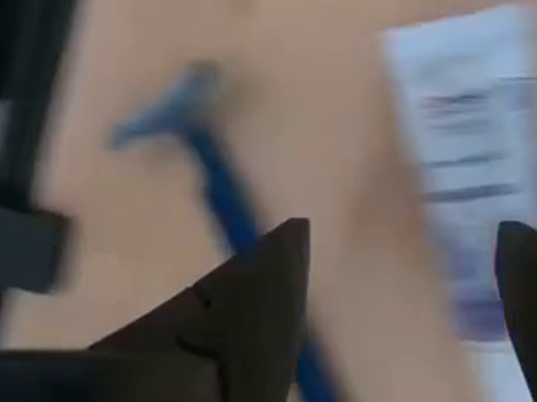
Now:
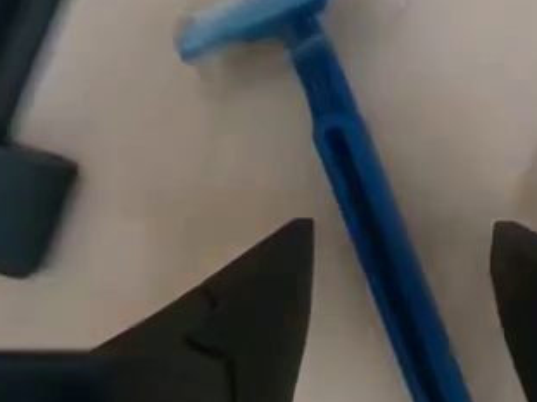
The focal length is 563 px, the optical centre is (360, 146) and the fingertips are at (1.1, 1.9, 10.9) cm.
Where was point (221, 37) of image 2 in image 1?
[138, 132]
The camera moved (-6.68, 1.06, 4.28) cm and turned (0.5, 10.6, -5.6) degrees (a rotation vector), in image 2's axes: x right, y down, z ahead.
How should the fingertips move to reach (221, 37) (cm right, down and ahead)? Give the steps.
Match in image 1: (138, 132)
Lens distortion: small
With the camera's turn undone = (138, 132) rotated by (-0.5, -10.6, 5.6) degrees = (9, 107)
Parallax in x = 9 - 221 = -212 px
Pixels from centre = 9 - 360 = -351 px
Depth = (focal length * move right - pixels from centre * move ahead) / parallax = (563 * (-6.68) - (-351) * 4.28) / (-212) = (-3760.84 - (-1502.28)) / (-212) = -2258.56 / (-212) = 10.7 cm
Right of the camera = (x - centre x) * depth / focal length = (221 - 360) * 10.7 / 563 = -2.6 cm
Down from the camera = (y - centre y) * depth / focal length = (37 - 146) * 10.7 / 563 = -2.1 cm
From the fingertips = (right, down, depth) - fingertips = (-2.6, -2.1, 10.7) - (1.1, 1.9, 10.9) = (-3.7, -4.0, -0.2) cm
Between the fingers? no
